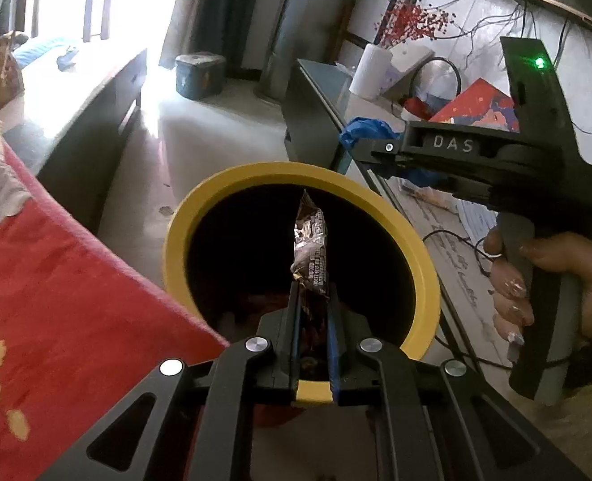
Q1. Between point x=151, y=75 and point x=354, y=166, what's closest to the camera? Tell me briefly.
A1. Of point x=354, y=166 and point x=151, y=75, the one nearer the lens is point x=354, y=166.

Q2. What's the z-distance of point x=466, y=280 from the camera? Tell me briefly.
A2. Along the camera's viewing axis, point x=466, y=280 is 37.8 cm out.

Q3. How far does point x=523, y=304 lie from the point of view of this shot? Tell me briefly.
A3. Point x=523, y=304 appears at a camera distance of 10.7 cm.

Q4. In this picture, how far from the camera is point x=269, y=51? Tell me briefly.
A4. The camera sees point x=269, y=51 at a depth of 141.2 cm.

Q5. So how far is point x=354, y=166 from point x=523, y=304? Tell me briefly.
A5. The distance of point x=354, y=166 from point x=523, y=304 is about 54.4 cm.

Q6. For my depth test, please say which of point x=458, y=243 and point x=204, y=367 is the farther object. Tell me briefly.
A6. Ranking point x=458, y=243 and point x=204, y=367 by depth, the farther comes out as point x=458, y=243.

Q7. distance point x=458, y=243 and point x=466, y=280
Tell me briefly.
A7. A string stretched from point x=458, y=243 to point x=466, y=280 would measure 8.1 cm.

